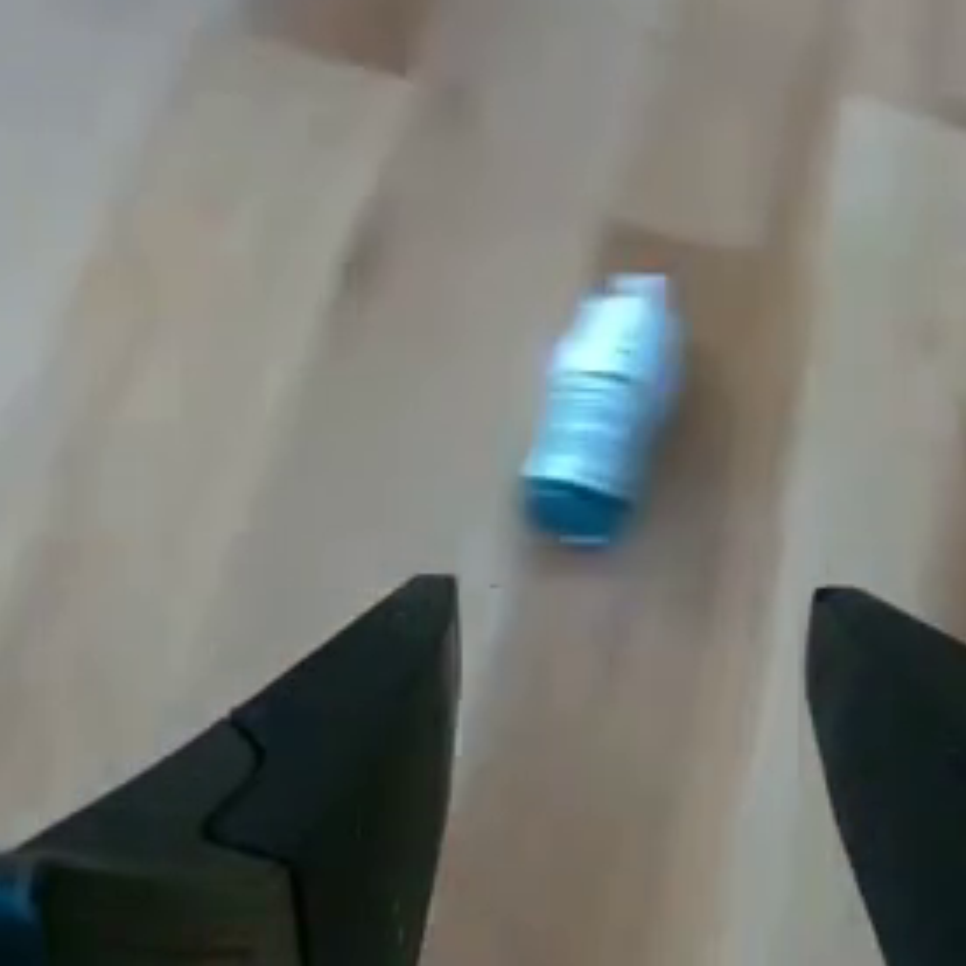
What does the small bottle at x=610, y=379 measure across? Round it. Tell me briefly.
I'd put it at 2 centimetres.

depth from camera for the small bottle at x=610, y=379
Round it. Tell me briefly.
I'd say 19 centimetres.

